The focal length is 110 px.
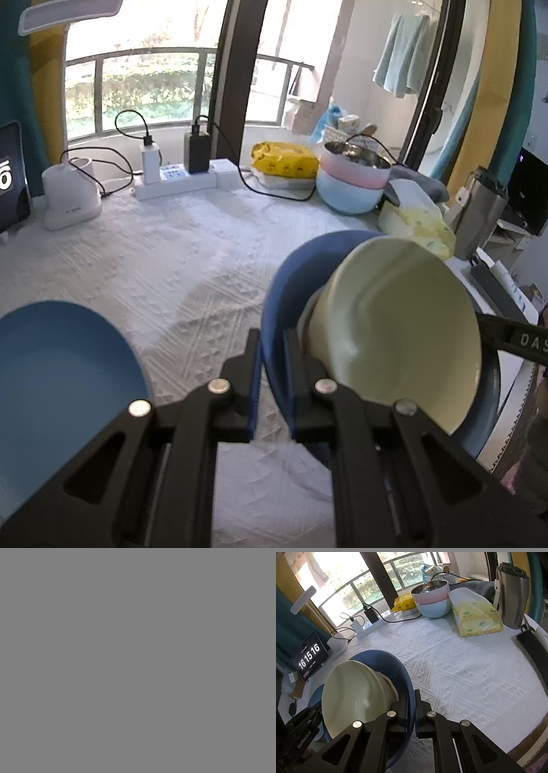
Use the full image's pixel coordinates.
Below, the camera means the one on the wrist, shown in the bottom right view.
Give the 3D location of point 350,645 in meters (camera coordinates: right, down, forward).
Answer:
(-0.281, -0.080, 0.446)

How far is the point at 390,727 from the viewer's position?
71 mm

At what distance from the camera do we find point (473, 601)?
0.21 metres

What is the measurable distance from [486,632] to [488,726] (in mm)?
207

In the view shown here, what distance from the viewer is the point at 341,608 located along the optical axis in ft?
5.04

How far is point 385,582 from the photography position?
0.45m

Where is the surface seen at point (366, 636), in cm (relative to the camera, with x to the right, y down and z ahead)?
(-19.2, -10.9, 43.1)

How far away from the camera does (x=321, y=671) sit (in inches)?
16.18

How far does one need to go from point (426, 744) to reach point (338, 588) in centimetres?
217.4

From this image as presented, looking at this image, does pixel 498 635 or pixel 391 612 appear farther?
pixel 391 612

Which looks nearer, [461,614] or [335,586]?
[461,614]

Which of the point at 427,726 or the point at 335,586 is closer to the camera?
the point at 427,726

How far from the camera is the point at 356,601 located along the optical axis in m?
1.57

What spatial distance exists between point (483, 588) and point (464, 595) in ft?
0.43

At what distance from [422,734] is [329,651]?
25.54 inches

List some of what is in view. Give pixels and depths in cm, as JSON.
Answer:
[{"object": "table", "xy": [446, 662], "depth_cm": 22.0}]

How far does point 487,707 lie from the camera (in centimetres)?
13.7

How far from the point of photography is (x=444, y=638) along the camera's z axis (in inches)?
10.40
